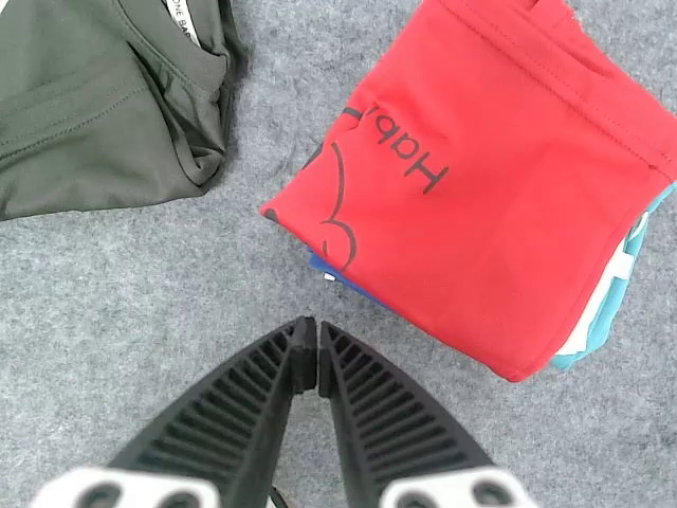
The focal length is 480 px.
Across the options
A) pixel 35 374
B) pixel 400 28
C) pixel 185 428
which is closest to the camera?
pixel 185 428

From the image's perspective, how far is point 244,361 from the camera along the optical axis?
0.112 meters

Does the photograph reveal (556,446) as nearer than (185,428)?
No

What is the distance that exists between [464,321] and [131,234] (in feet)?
0.609

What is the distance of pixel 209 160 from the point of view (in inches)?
10.38

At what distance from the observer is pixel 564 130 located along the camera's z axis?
22.9 cm

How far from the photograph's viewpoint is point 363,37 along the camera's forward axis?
286 millimetres

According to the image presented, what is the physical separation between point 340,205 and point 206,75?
99 millimetres

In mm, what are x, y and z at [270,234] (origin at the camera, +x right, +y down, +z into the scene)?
(-46, -12, 277)

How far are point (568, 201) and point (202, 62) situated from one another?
193 millimetres

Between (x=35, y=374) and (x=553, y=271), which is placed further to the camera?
(x=35, y=374)

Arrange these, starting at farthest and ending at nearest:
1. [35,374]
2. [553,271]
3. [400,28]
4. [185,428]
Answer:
[400,28]
[35,374]
[553,271]
[185,428]

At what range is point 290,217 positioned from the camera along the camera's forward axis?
0.752 ft

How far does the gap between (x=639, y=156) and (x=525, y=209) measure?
0.204 ft

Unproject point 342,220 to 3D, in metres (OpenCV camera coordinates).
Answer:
(-0.003, -0.016, 0.225)

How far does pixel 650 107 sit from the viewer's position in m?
0.230

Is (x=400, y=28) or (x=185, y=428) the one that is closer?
(x=185, y=428)

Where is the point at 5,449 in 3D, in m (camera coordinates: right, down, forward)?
(-0.185, 0.105, 0.255)

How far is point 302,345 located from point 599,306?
0.186 m

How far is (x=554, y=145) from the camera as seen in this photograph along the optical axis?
0.228m

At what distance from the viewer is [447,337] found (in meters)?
0.214

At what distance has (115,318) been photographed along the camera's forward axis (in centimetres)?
26.5

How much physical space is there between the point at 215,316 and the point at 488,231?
0.515 ft
